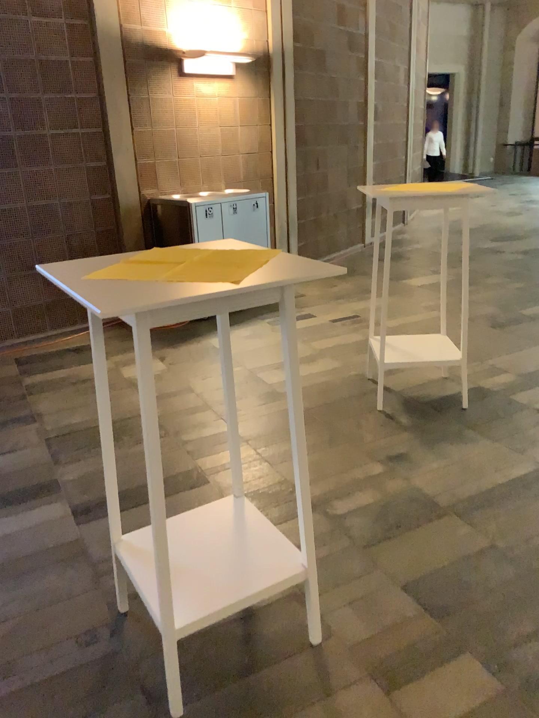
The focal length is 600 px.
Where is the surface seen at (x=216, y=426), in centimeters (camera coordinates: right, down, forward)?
(-30, 38, 326)

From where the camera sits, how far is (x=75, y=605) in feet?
6.70

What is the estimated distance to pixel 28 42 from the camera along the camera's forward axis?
4379mm

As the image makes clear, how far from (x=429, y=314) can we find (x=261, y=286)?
3699mm

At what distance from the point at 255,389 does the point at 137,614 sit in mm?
1925

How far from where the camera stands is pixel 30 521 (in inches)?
99.6

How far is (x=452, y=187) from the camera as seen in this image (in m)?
2.99

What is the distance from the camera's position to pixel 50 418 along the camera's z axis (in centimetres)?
349

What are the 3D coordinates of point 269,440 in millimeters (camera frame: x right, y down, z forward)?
(-6, 437, 3127)

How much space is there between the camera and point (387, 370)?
3.49 m

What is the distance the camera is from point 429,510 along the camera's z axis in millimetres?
2473

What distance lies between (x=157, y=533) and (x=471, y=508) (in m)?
1.53

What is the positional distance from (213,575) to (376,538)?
822 millimetres

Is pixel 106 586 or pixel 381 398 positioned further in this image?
pixel 381 398

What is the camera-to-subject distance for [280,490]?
269 centimetres

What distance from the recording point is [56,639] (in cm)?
191

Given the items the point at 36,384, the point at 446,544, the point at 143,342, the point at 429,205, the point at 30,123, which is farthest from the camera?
the point at 30,123

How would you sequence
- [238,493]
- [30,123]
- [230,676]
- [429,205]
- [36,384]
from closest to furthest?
[230,676]
[238,493]
[429,205]
[36,384]
[30,123]

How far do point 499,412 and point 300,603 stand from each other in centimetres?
177

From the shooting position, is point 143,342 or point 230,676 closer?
point 143,342

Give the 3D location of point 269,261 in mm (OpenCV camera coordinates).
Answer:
(-3, -247, 1537)

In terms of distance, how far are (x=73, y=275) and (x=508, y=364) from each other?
3210 millimetres

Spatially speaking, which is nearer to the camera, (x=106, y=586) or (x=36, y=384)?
(x=106, y=586)
